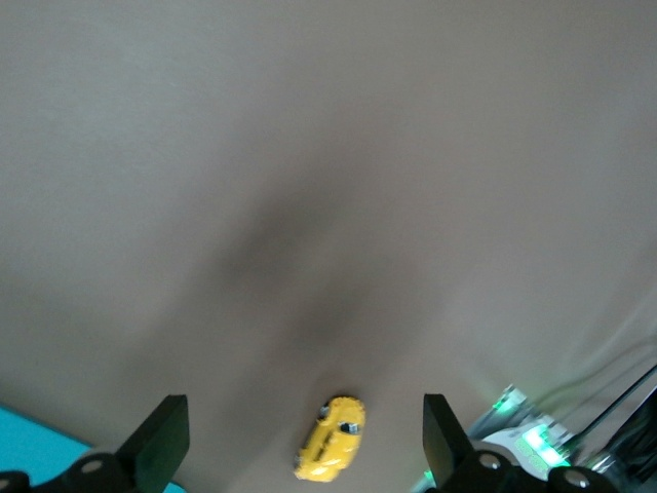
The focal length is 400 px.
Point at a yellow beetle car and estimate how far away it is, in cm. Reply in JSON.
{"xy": [331, 441], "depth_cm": 41.6}
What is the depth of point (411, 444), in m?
0.496
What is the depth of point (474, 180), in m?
0.409
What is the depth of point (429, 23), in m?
0.347
